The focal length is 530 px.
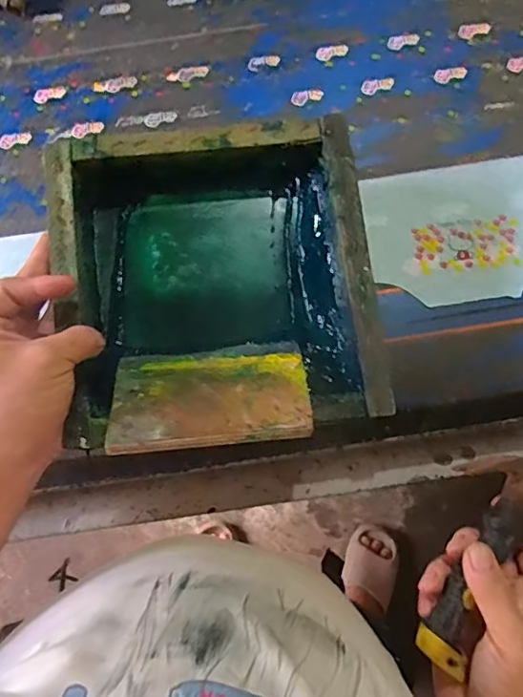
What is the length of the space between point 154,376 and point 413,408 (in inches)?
8.84

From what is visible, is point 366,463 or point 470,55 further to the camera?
point 470,55

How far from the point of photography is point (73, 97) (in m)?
0.569

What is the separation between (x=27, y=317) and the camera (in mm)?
394

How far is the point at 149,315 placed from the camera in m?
0.458

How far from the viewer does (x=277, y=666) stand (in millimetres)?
295

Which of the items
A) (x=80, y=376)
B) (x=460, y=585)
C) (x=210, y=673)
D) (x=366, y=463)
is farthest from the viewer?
(x=366, y=463)

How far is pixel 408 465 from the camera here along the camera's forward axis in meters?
0.461

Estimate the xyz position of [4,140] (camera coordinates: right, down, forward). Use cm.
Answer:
(-26.8, -21.7, 55.6)

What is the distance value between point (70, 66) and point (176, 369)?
0.390 meters

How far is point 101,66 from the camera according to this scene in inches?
22.68

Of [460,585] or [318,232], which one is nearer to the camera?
[460,585]

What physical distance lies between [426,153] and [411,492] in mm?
1054

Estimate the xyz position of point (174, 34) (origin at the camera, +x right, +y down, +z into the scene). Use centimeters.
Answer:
(-9.6, -34.6, 58.7)

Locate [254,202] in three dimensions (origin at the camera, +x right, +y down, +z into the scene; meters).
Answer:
(-0.006, -0.131, 0.480)

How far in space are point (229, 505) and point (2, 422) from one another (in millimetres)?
199

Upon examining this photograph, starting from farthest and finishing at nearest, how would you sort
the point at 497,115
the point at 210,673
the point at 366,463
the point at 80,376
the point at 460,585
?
the point at 497,115 → the point at 366,463 → the point at 80,376 → the point at 460,585 → the point at 210,673

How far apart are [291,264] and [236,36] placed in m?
0.298

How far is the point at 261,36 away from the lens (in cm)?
58.2

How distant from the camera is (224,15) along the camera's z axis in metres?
0.589

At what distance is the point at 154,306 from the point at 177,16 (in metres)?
0.360

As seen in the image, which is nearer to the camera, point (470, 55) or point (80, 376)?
point (80, 376)

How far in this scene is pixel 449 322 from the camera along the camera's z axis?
1.578 feet
